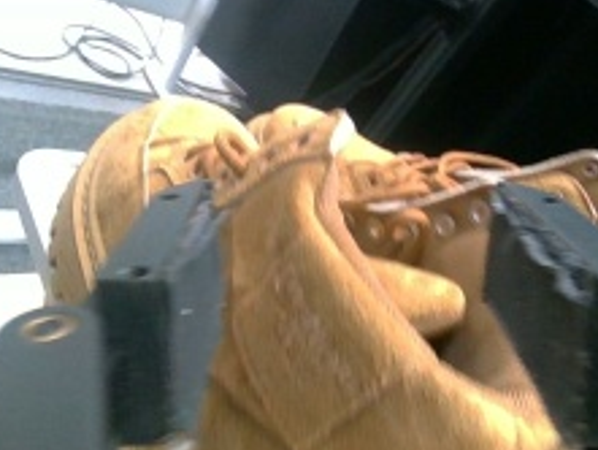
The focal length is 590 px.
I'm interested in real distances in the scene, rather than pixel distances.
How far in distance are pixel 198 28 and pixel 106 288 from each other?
1884mm

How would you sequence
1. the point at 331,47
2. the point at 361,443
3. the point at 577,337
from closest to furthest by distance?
the point at 577,337 < the point at 361,443 < the point at 331,47

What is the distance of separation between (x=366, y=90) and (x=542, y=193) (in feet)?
5.12

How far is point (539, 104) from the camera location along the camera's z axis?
4.525 feet

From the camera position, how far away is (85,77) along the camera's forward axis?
1.81m

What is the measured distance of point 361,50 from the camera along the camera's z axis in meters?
1.61

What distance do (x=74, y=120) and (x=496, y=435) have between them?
1694 mm

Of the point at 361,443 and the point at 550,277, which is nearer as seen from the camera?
the point at 550,277

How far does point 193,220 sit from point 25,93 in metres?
1.71

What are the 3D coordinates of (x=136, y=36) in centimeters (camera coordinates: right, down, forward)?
(-58.7, -68.3, 214.8)

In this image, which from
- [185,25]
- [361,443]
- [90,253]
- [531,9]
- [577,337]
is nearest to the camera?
[577,337]

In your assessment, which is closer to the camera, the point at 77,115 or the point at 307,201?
the point at 307,201

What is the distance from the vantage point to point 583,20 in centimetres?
129.6

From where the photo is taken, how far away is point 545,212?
0.10 m

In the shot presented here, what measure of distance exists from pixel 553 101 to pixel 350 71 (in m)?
0.56

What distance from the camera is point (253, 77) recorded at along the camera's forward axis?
190.2cm

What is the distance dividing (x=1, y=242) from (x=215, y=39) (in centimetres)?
110.9

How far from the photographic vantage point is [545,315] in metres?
0.09

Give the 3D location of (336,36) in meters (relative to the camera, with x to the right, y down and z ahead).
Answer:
(0.103, -0.504, 1.573)

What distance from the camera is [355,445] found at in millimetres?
125

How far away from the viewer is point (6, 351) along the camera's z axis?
70 mm

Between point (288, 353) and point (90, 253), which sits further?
point (90, 253)

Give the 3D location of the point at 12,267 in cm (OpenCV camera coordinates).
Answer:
(-59.0, 8.7, 121.8)
